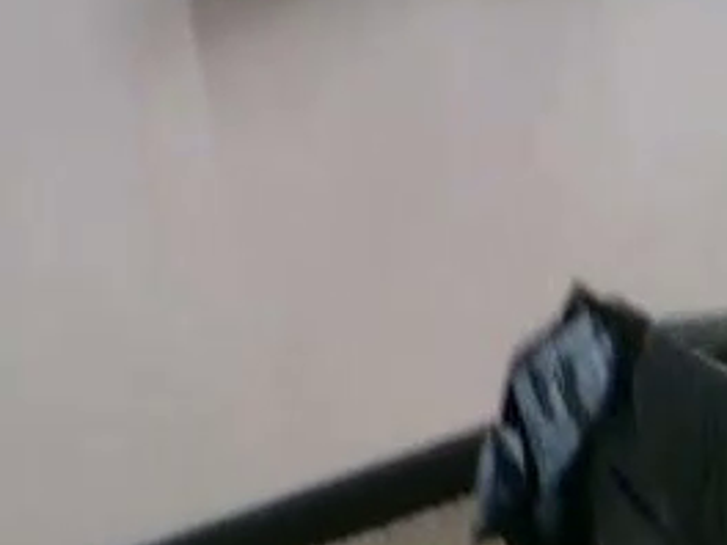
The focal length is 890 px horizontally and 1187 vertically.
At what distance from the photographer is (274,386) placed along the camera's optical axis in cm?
74.2

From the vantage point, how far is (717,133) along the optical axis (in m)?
0.82

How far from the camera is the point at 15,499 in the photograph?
0.68 metres

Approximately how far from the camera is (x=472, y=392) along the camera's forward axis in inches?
32.38

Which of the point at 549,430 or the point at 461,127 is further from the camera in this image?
the point at 461,127

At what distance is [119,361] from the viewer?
2.221ft

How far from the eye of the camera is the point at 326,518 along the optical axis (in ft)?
2.65

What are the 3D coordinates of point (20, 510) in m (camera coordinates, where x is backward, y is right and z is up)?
(-0.687, -0.280, -0.146)

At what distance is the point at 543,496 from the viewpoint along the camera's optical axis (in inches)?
17.91

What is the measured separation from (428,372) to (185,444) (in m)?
0.22

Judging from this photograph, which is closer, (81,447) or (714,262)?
(81,447)

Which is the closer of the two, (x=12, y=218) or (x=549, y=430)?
(x=549, y=430)

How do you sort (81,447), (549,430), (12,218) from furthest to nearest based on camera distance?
(81,447)
(12,218)
(549,430)

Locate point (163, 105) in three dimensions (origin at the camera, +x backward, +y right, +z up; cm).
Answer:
(-62.2, -14.1, 8.8)

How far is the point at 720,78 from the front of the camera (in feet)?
2.62

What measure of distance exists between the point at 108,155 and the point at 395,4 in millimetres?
222

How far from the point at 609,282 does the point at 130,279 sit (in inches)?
16.68

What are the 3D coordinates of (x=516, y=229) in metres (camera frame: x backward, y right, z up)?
(-0.778, 0.124, 0.025)

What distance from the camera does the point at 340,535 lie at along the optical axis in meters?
0.82

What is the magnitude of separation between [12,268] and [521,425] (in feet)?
1.21

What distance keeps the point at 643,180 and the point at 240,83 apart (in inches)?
14.32

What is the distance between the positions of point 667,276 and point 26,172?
1.869 ft

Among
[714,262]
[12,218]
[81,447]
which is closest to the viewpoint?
[12,218]
